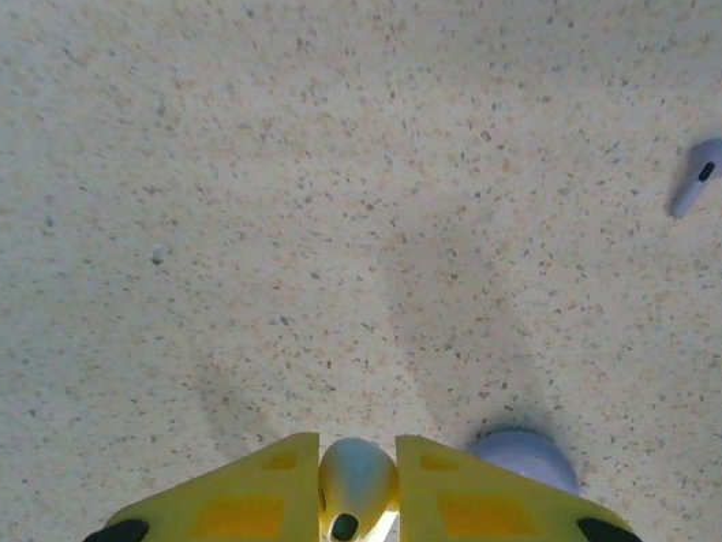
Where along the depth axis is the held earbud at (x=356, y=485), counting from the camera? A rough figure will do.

about 0.09 metres

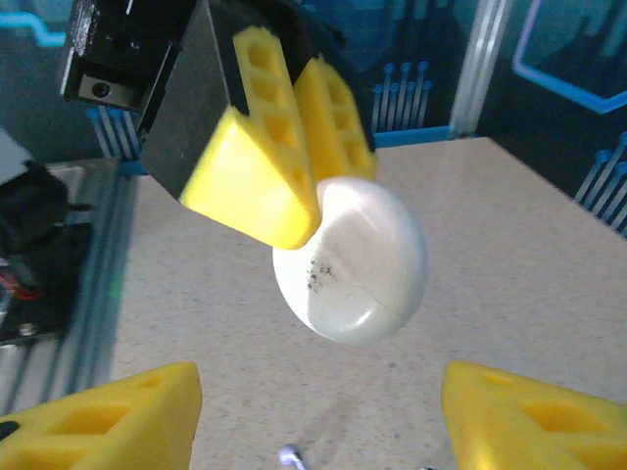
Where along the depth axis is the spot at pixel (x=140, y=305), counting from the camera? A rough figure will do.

about 0.45 metres

